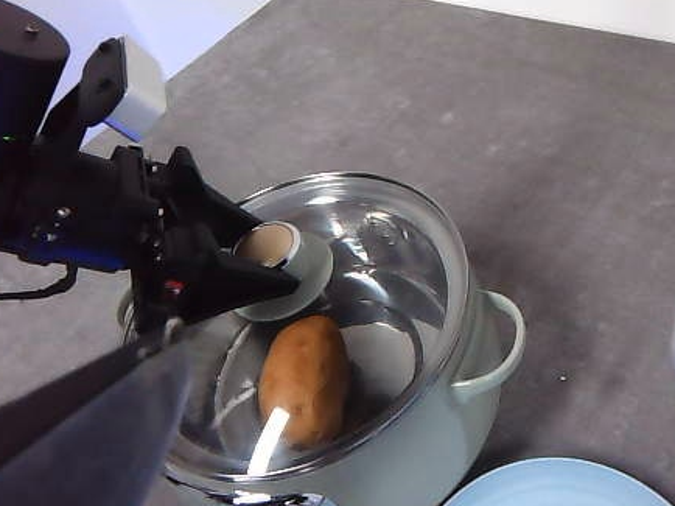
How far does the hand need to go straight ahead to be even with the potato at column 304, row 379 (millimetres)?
The potato at column 304, row 379: 278 millimetres.
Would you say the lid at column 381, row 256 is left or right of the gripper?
Left, judging by the image.
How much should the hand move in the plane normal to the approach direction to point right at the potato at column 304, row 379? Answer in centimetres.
Move 8.9 centimetres left and 20.4 centimetres down.
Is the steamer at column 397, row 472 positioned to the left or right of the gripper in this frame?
Pretty sure it's left.
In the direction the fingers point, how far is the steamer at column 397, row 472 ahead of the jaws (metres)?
Close to 0.222 metres.
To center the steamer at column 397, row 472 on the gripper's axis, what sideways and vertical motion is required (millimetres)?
It's 24 millimetres left and 232 millimetres down.
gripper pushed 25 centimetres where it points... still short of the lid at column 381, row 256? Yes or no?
Yes.
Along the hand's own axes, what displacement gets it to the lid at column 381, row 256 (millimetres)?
It's 44 millimetres left, 167 millimetres down and 390 millimetres forward.
